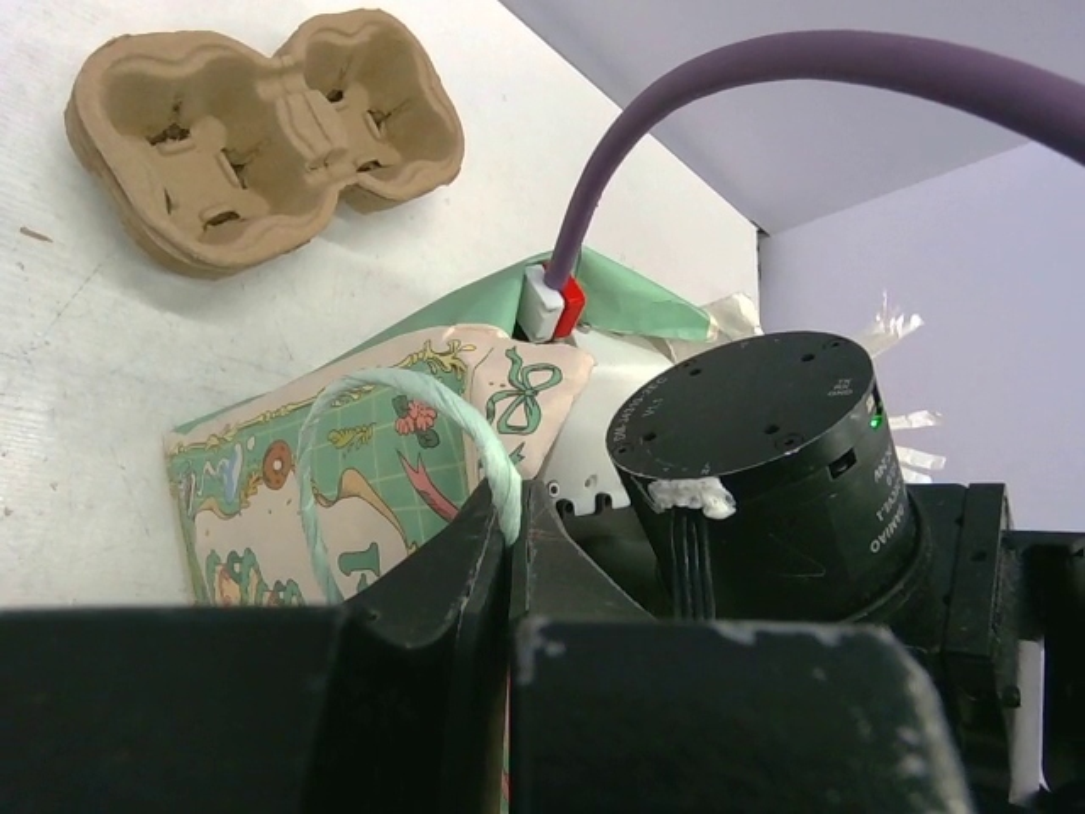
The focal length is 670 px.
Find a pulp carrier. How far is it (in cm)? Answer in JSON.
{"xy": [263, 138], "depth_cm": 34.3}
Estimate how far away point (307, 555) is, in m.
0.229
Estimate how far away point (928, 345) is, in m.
0.740
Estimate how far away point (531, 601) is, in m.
0.080
